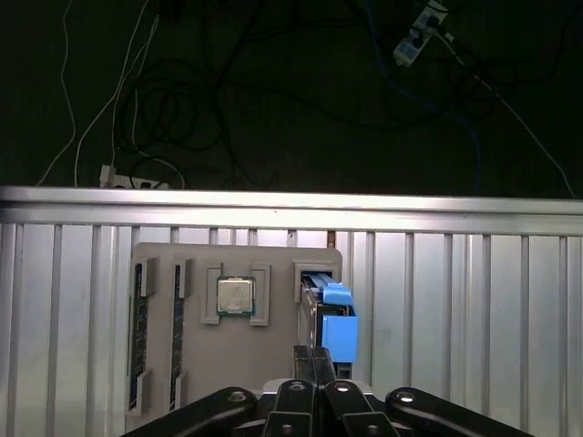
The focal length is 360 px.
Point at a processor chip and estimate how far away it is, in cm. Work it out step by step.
Pixel: (235, 291)
Opposite edges: (235, 277), (235, 314)
Apparent size = 314 - 277 = 37 px
Physical size ≈ 3.6 cm
Depth = focal length · physical size / apparent size = 360 · 3.6 / 37 = 35.0 cm
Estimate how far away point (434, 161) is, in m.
1.212
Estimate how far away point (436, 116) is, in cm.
121.4
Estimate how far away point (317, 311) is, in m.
0.209
